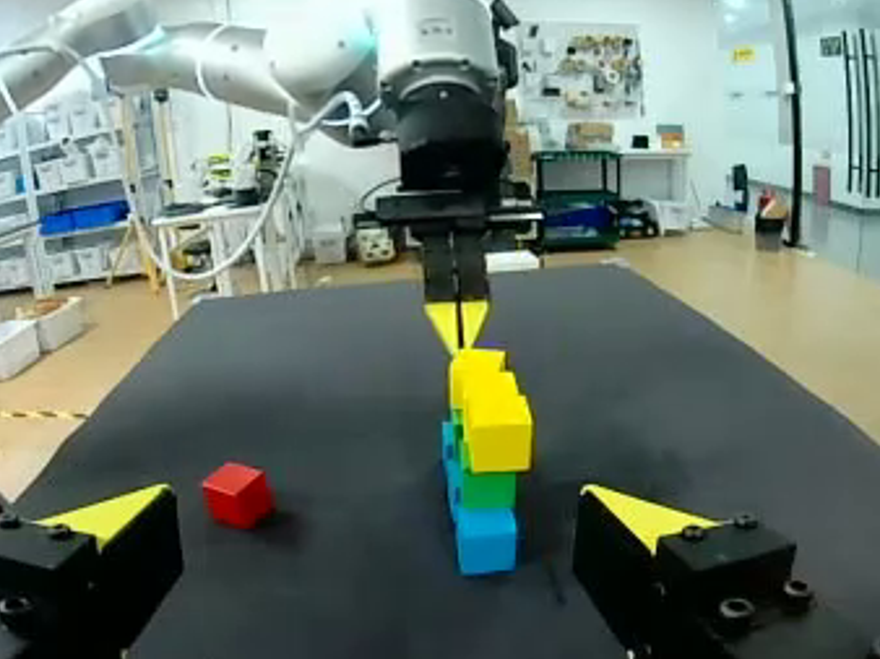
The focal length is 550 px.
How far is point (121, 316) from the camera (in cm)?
336.9
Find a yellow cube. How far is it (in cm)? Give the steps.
Position in the image: (498, 425)
Edge pixels: (464, 433), (532, 433)
Span in pixels = 532 - 464 = 68 px
Real span ~ 3.4 cm
Distance = focal length * real span / span in pixels = 550 * 3.4 / 68 = 27.5 cm
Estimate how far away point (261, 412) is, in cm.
47.6
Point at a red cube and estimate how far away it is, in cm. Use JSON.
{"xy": [238, 490], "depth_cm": 31.8}
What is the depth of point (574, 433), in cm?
39.9
